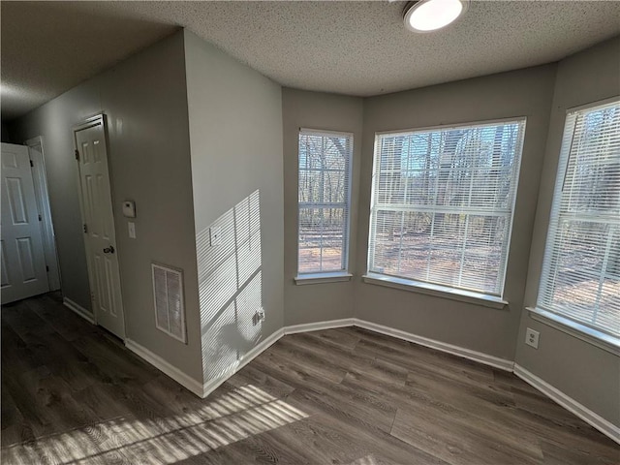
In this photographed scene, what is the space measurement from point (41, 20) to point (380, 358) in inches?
124

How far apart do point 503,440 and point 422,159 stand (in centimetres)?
203

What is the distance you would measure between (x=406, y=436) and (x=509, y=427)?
662 mm

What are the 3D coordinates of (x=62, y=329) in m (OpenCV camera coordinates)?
(-2.51, 0.99, 2.55)

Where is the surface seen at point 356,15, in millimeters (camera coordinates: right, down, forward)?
(237, -1116, 1299)

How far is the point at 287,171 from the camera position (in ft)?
7.73

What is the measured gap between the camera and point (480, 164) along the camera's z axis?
6.70 ft

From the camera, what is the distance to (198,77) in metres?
1.51

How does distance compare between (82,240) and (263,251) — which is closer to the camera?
(263,251)

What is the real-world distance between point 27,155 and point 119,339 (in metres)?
2.67

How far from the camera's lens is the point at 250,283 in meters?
2.10

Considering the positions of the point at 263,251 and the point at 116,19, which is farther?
the point at 263,251

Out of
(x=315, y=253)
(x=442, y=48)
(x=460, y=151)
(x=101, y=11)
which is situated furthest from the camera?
(x=315, y=253)

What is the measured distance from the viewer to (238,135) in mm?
1845

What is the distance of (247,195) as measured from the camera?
1.97m

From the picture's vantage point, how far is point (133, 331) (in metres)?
2.22

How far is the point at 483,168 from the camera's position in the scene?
2.03m

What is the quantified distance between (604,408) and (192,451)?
96.6 inches

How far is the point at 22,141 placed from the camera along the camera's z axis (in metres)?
3.17

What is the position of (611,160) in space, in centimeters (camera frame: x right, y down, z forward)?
(181, -43, 151)

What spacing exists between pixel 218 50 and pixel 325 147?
44.9 inches

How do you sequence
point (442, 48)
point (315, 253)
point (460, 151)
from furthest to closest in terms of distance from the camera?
point (315, 253), point (460, 151), point (442, 48)

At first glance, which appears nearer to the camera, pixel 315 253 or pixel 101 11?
pixel 101 11
